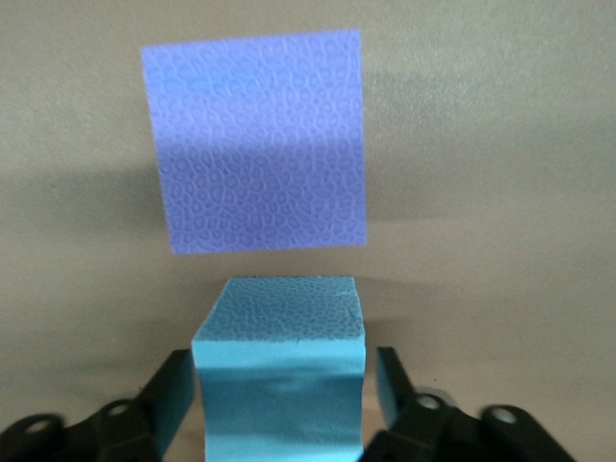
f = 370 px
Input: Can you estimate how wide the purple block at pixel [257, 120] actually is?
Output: 3.5 in
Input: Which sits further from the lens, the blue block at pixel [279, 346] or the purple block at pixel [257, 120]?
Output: The purple block
